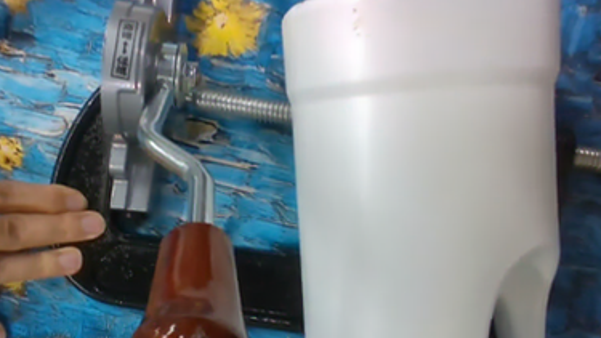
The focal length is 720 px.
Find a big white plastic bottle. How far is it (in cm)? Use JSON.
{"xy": [423, 60], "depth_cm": 30.6}
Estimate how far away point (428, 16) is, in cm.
30.4
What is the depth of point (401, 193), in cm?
31.7
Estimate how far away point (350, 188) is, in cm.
32.5
